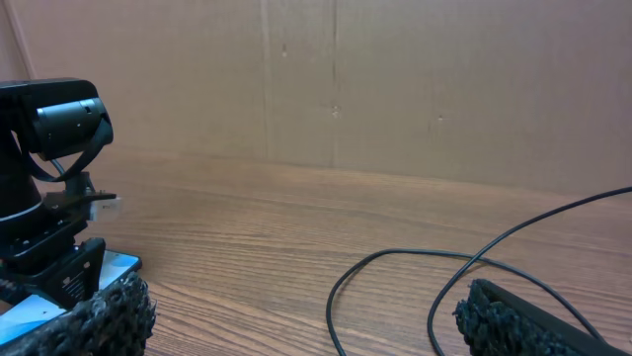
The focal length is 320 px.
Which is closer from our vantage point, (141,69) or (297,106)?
(297,106)

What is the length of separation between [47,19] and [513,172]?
105.4 cm

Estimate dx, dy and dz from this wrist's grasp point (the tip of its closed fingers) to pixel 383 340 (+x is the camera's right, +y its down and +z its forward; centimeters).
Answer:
(6.5, 11.6, 19.9)

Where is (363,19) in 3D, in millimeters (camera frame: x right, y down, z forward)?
(86, -267, 543)

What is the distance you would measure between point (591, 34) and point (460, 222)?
331 mm

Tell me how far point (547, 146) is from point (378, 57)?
31.9 centimetres

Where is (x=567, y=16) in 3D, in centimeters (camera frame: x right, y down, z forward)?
(36.8, -23.2, 46.0)

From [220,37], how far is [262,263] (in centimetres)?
46.6

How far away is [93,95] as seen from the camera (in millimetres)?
308

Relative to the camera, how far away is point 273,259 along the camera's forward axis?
401 millimetres

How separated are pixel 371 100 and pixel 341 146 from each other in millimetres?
108

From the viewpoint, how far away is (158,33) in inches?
26.44

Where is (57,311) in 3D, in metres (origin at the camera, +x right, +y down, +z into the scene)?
(-0.255, 0.135, 0.317)

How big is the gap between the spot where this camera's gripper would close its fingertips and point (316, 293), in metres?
0.270

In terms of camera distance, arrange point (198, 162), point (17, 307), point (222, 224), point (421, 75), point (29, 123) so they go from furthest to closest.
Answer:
point (198, 162), point (421, 75), point (222, 224), point (17, 307), point (29, 123)

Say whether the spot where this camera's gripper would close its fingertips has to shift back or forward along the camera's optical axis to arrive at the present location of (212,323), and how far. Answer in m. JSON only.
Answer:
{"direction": "forward", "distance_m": 0.221}

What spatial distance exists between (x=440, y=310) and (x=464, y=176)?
330 mm

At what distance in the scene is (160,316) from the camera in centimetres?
32.3

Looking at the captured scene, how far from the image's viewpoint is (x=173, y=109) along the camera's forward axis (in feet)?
2.392

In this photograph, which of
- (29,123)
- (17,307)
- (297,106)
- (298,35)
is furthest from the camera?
(297,106)

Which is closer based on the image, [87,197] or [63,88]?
[63,88]

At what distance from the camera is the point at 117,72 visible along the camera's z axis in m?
0.740

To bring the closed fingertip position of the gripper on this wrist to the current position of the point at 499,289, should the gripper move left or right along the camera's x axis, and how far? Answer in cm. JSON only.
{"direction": "right", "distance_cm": 4.9}

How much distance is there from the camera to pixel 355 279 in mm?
366

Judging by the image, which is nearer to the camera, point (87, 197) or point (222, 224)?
point (87, 197)

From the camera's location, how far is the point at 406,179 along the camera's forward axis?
23.68 inches

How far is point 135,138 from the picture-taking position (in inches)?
31.33
